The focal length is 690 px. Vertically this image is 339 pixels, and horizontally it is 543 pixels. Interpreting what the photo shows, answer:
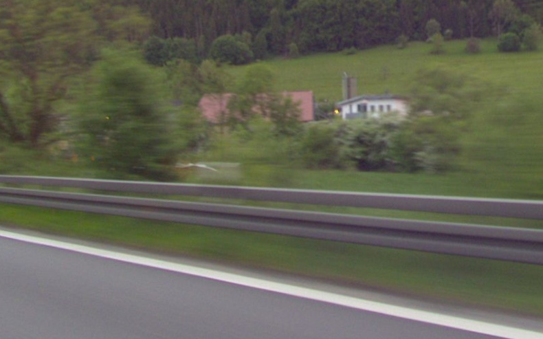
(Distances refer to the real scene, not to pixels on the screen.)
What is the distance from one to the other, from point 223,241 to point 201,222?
0.63 meters

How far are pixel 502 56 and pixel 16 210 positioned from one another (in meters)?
10.8

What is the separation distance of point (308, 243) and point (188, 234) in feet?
7.69

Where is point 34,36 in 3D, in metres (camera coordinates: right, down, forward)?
(-10.11, -5.64, 31.53)

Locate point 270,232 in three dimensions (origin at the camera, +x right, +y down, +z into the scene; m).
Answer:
(0.02, 0.78, 8.80)

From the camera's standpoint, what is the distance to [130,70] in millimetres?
25214

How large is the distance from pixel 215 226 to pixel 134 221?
8.09 ft

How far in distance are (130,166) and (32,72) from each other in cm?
1438

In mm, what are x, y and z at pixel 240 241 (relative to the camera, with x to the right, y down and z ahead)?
(-373, 942, 9423)

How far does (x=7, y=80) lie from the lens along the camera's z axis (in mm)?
34934

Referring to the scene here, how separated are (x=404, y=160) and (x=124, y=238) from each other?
64855mm

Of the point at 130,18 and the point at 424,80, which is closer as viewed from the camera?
the point at 130,18

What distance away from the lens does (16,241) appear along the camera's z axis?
42.5 ft

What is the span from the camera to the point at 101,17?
37626 millimetres

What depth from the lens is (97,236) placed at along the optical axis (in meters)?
12.0

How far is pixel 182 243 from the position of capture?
33.7ft

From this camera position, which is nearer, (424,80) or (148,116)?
(148,116)

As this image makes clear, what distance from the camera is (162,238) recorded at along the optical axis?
10.8 meters

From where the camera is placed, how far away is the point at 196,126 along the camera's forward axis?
3575 centimetres

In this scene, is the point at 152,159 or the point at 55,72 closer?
the point at 152,159

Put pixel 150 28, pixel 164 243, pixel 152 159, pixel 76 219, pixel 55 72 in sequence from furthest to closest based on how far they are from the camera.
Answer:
pixel 55 72 → pixel 150 28 → pixel 152 159 → pixel 76 219 → pixel 164 243

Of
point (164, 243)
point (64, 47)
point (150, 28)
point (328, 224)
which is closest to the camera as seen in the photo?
point (328, 224)

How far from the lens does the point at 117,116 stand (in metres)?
25.3
